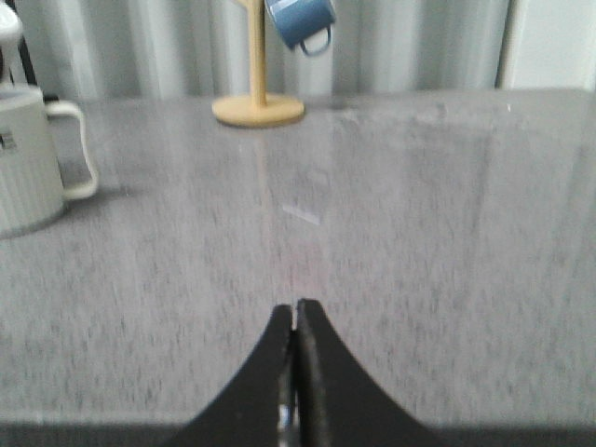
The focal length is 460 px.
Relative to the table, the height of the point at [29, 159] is 5.2 cm.
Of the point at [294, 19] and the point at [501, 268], the point at [501, 268] is lower.
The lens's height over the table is 16.4 cm.
